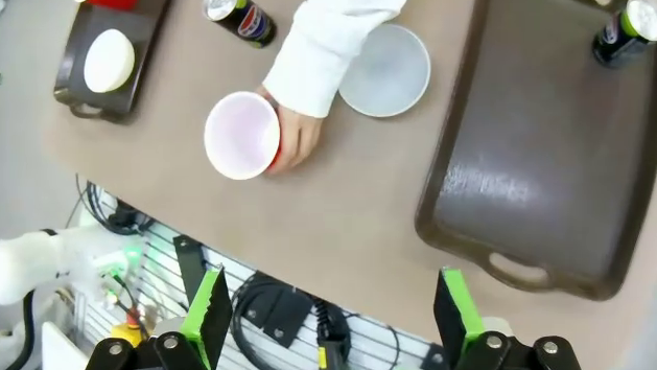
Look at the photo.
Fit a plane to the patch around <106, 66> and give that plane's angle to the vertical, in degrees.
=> 89
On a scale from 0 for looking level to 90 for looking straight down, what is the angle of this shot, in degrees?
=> 72
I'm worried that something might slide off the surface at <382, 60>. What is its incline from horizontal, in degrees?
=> 7
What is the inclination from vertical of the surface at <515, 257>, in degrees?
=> 86
